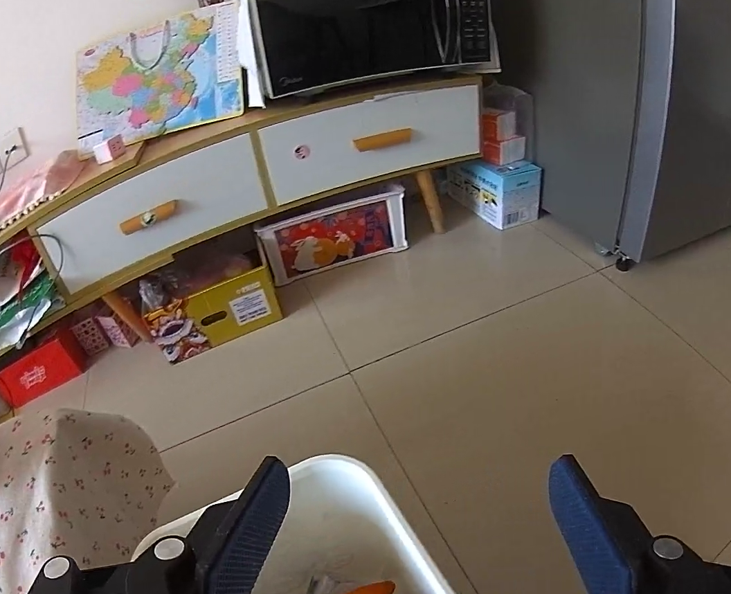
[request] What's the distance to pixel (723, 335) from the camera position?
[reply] 0.637m.
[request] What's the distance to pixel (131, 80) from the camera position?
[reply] 0.760m.
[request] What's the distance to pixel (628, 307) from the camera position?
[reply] 0.750m.
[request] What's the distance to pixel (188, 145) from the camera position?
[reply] 0.709m.
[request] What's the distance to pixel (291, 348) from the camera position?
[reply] 0.808m.
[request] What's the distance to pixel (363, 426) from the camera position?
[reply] 0.640m.
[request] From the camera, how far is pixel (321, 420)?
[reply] 0.663m.
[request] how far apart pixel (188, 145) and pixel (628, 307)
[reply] 0.909m.
